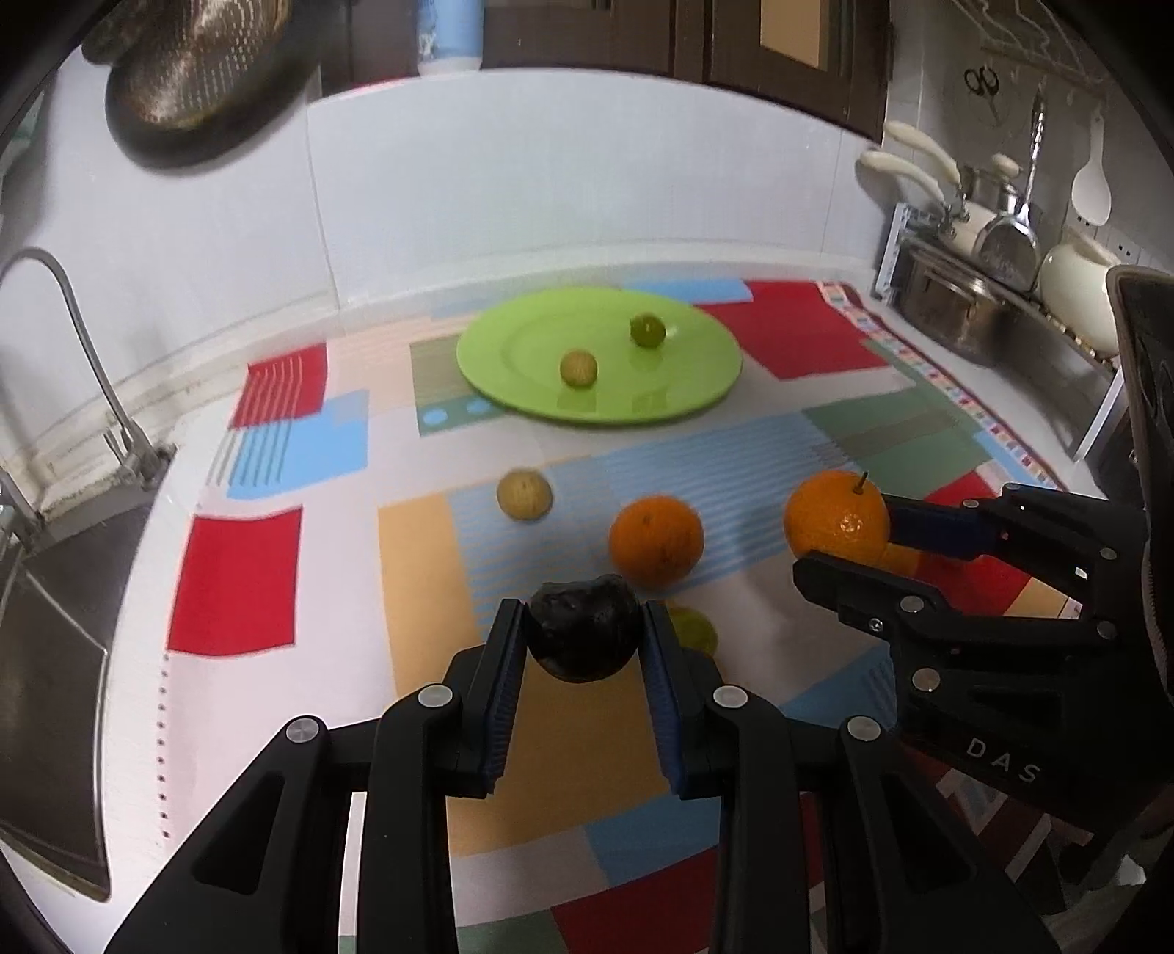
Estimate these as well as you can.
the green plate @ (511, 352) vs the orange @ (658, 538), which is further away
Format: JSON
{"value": "green plate"}
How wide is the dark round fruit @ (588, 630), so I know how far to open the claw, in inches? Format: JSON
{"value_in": 1.1}
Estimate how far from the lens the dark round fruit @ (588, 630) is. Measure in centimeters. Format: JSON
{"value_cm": 10.6}
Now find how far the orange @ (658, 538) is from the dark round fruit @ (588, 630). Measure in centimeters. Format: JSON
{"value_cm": 8.3}
